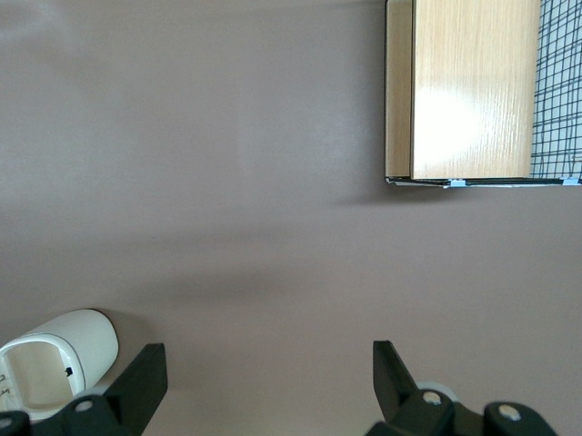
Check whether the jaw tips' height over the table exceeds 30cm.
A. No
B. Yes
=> B
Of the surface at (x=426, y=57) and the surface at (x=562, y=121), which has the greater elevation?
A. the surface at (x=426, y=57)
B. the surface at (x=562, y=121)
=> B
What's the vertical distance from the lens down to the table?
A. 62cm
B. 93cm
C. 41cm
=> A
